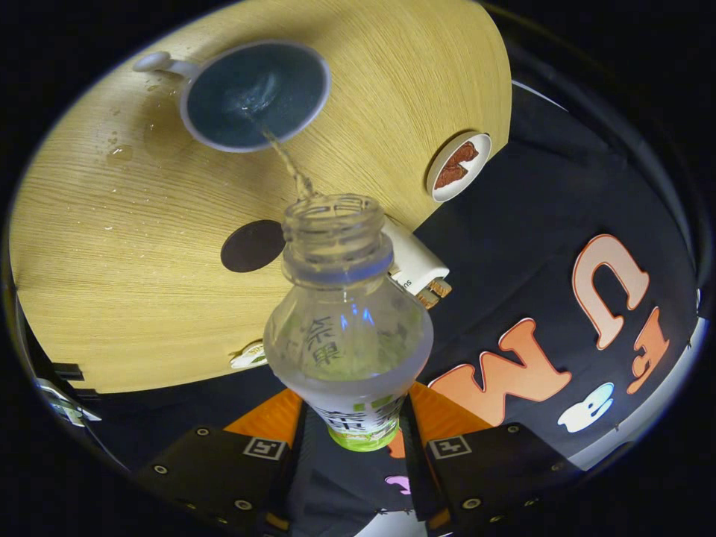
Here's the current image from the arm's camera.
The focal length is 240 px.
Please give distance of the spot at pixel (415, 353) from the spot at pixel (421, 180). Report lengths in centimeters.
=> 45.4 cm
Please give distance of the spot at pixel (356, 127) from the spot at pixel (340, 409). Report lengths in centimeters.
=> 31.1 cm
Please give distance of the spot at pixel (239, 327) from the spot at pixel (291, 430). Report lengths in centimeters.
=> 42.5 cm
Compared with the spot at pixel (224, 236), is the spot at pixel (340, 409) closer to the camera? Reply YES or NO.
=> YES
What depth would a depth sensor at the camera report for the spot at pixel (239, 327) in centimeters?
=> 44.5 cm
